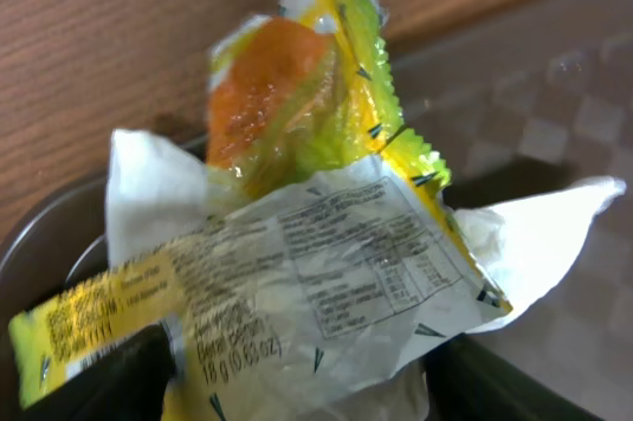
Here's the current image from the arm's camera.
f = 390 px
Could you tell me how far to the left or right the tray near (580, 114) is from the fingers? -> right 8.5 cm
Give the lateral move that would center the gripper on the wrapper near (308, 267). -> right 0.3 cm
gripper pushed 1.8 cm where it points... still short of the tray near (580, 114)? -> yes
